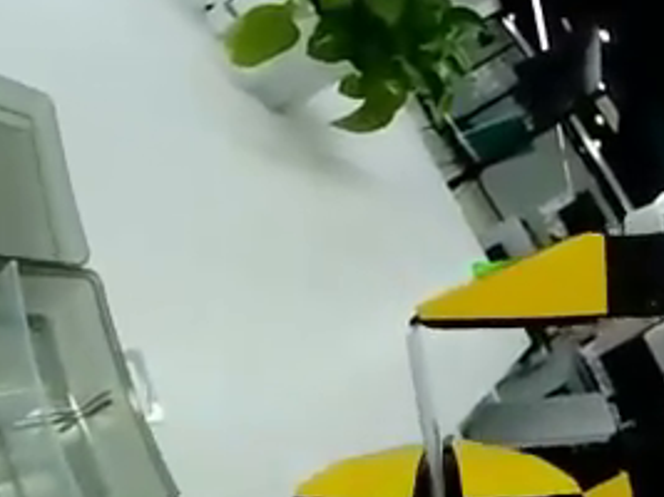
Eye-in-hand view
I need to know: is the point at 632,289 over 78 mm from the camera? Return JSON.
Answer:
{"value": true}
I need to know: is the point at 237,90 over 300 mm from the camera? Return JSON.
Answer:
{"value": true}
I need to know: is the point at 416,155 over 1000 mm from the camera? Return JSON.
Answer:
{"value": true}
I need to know: is the point at 312,172 over 2000 mm from the camera? Return JSON.
Answer:
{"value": false}
I need to know: is the point at 620,468 over 200 mm from the camera? Return JSON.
Answer:
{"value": false}
I need to know: is the point at 100,6 over 180 mm from the camera? Return JSON.
Answer:
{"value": true}
How far is the point at 533,180 from where the picture was taken, in millimeters? A rough figure will do. Return JSON.
Answer:
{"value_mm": 5436}
